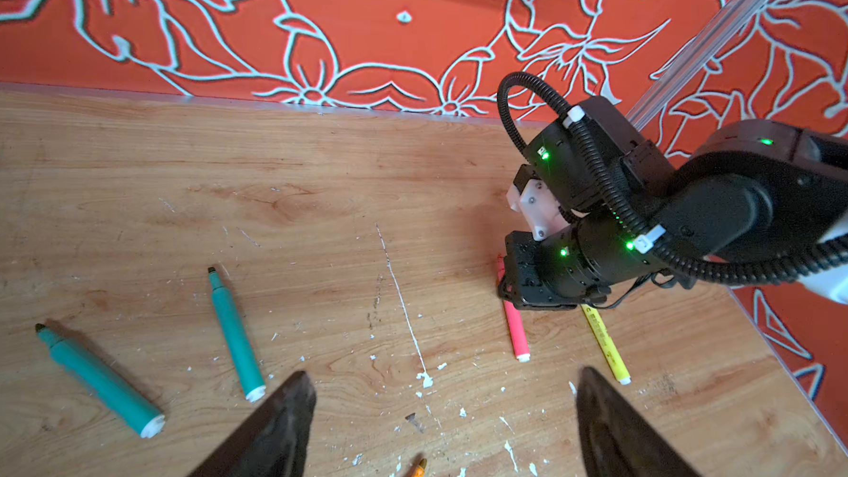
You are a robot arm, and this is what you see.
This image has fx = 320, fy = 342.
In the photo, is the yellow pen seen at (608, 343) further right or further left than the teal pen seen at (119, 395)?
Right
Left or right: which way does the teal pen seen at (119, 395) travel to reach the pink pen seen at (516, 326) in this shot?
Right
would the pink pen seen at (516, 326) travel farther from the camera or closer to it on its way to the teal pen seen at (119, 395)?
Closer
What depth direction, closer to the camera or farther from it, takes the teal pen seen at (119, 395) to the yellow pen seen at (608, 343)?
Farther
